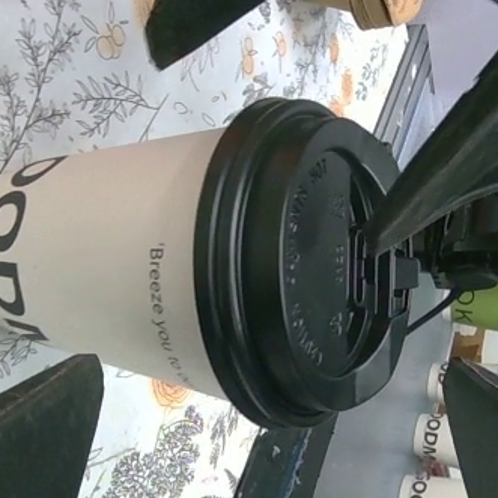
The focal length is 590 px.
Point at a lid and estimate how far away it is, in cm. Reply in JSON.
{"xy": [301, 312], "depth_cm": 13.7}
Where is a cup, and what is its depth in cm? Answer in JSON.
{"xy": [178, 256], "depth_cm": 13.6}
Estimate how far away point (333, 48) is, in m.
0.451
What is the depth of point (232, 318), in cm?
12.9
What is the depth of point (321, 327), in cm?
14.7
